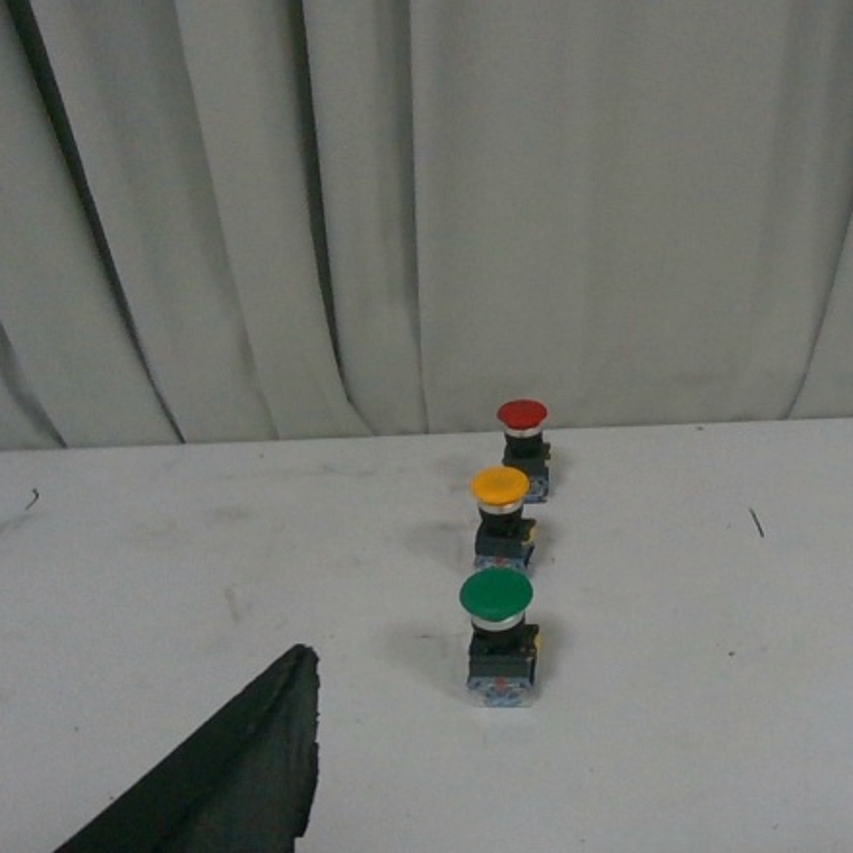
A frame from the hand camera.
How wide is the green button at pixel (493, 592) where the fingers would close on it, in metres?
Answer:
About 0.037 m, judging by the image.
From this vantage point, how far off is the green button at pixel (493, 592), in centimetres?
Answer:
About 40.4 cm.
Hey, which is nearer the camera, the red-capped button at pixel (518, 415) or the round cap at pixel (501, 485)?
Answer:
The round cap, I think.
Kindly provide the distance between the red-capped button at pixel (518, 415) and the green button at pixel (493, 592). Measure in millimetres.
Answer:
Straight line: 207 mm.
